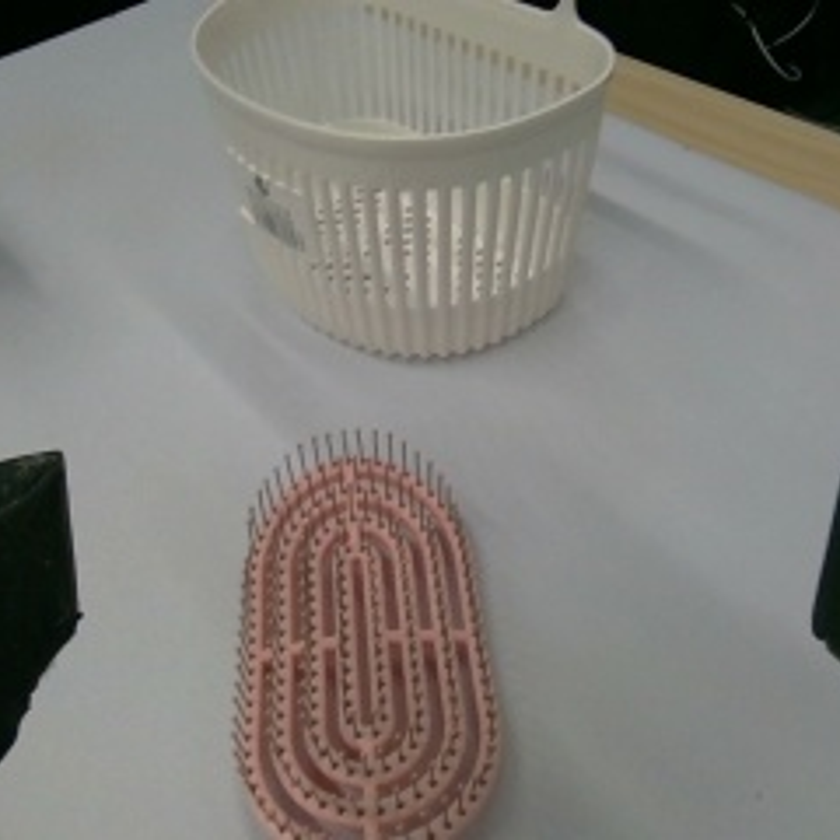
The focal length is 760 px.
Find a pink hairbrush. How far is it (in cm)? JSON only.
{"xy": [365, 722], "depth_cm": 20.5}
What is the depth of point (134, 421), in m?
0.30
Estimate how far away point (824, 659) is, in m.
0.22
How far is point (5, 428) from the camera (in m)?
0.31
